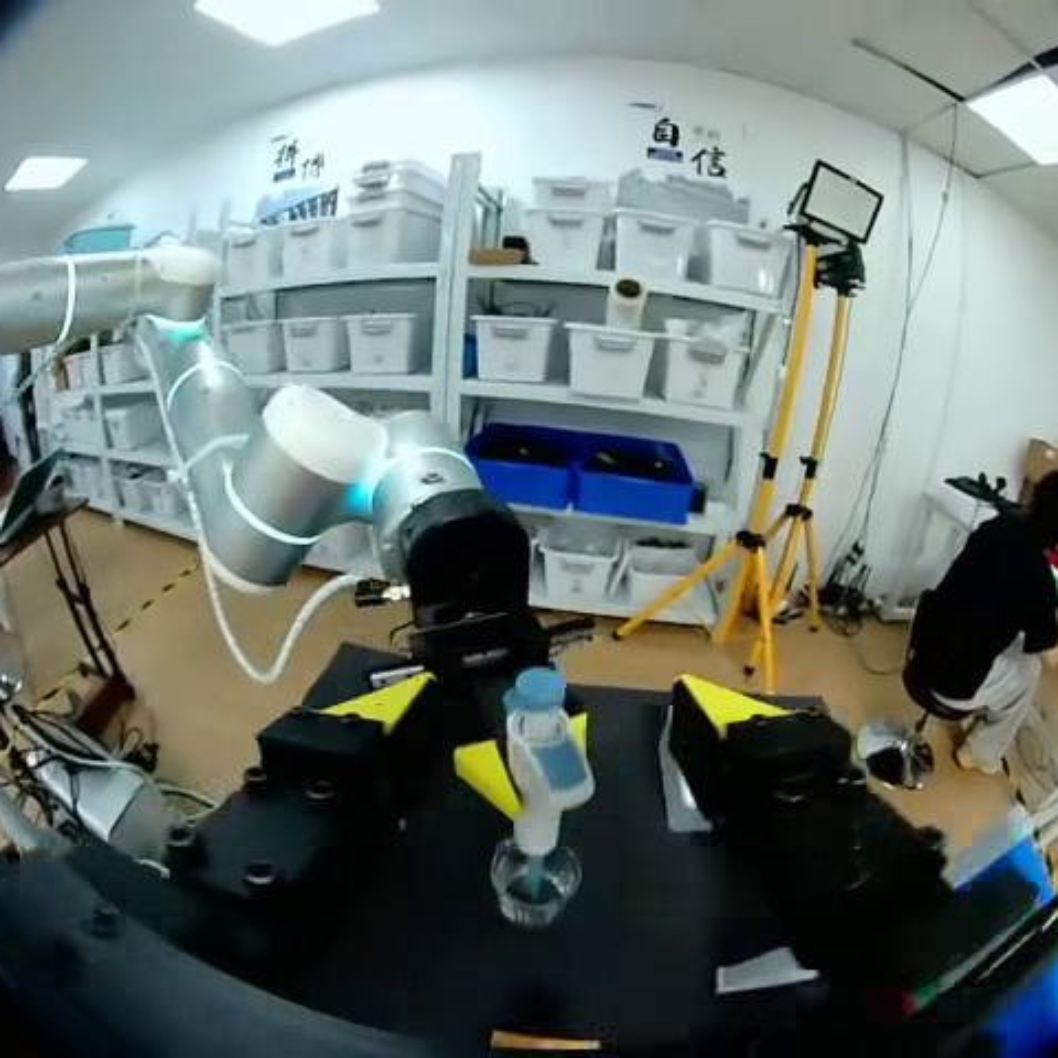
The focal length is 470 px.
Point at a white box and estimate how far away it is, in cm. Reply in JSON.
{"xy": [512, 342], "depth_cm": 152.4}
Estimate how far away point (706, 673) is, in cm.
170.6
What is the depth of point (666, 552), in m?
1.995
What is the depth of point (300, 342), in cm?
160.3
